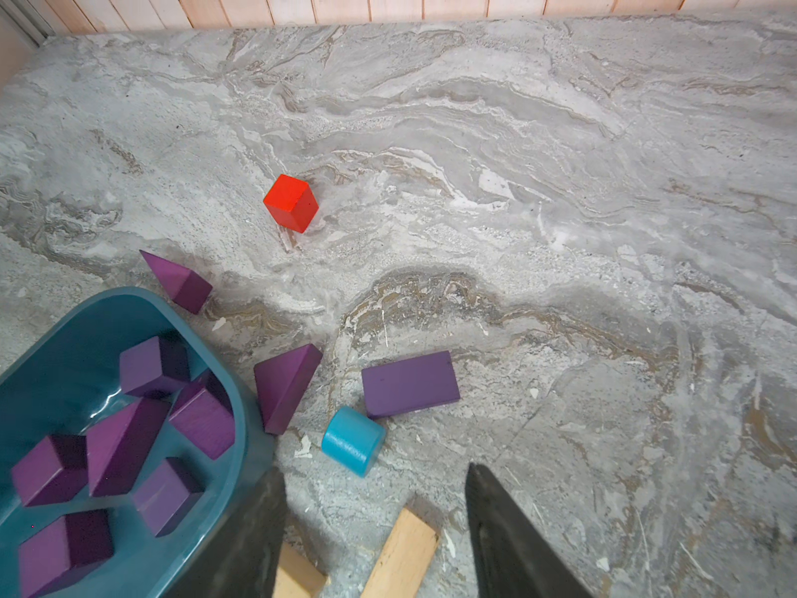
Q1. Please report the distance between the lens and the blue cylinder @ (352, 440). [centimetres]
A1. Its depth is about 19.6 cm.

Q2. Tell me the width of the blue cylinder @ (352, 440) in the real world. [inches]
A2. Around 1.3 in across.

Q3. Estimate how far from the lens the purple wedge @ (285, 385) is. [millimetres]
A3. It's roughly 217 mm from the lens.

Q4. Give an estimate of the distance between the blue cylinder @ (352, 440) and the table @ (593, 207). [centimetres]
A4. I get 24.3 cm.

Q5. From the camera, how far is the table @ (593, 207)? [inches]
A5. It's roughly 10.3 in from the lens.

